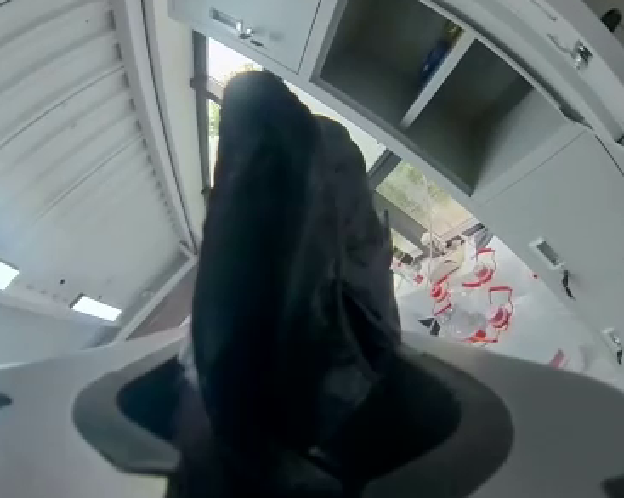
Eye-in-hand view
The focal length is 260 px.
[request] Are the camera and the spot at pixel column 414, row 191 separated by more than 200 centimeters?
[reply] No.
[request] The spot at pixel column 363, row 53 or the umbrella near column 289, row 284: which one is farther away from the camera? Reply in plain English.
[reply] When the spot at pixel column 363, row 53 and the umbrella near column 289, row 284 are compared by camera distance, the farther is the spot at pixel column 363, row 53.
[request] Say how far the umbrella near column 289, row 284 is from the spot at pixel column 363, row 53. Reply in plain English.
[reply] The distance from the umbrella near column 289, row 284 to the spot at pixel column 363, row 53 is 82.0 centimeters.
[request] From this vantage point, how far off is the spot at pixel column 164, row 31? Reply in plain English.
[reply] Along the camera's viewing axis, the spot at pixel column 164, row 31 is 105.8 centimeters out.
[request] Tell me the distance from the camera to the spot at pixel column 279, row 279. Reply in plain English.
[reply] The z-distance from the camera to the spot at pixel column 279, row 279 is 7.0 centimeters.
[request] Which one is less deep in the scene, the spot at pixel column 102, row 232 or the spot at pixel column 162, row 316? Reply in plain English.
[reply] Of the spot at pixel column 162, row 316 and the spot at pixel column 102, row 232, the one nearer the lens is the spot at pixel column 102, row 232.
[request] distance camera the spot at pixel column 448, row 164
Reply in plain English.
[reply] The camera is separated from the spot at pixel column 448, row 164 by 50.0 centimeters.
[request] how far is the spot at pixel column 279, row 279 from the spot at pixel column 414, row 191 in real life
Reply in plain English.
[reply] From the spot at pixel column 414, row 191 to the spot at pixel column 279, row 279 it is 162.8 centimeters.
